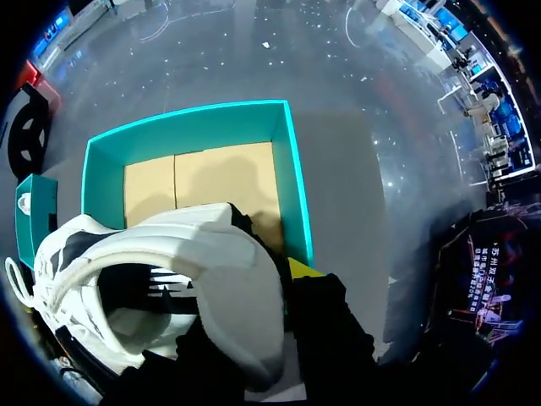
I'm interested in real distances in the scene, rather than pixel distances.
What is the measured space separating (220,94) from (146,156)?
0.226 meters

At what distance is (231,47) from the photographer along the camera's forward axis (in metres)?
0.403

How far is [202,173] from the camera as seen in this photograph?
0.340m

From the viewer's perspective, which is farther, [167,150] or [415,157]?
[415,157]

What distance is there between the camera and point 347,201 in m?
0.388

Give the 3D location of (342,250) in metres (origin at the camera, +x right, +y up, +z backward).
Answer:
(0.154, -0.126, -0.371)

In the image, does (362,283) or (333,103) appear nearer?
(362,283)

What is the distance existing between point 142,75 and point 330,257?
2.423ft

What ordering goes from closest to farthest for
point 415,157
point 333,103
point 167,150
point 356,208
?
point 167,150 → point 356,208 → point 333,103 → point 415,157

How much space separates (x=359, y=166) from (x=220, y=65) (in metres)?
0.463

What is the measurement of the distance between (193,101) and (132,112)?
0.190 m

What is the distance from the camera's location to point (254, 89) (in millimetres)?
392

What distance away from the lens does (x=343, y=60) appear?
1.520ft

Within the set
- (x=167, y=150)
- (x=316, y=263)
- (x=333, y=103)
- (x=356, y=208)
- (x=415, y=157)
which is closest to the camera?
(x=167, y=150)

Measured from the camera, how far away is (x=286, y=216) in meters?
0.311

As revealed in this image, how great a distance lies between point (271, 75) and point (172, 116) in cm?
31.3

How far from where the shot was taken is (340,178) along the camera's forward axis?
1.287ft

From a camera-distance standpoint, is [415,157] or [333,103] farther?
[415,157]

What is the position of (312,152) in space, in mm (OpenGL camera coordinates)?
(85, 96, -391)

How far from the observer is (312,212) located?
0.373 m

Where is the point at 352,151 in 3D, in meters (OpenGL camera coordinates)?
(0.193, 0.107, -0.408)

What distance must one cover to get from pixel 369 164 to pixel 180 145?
1.442ft

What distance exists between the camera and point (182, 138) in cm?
28.0
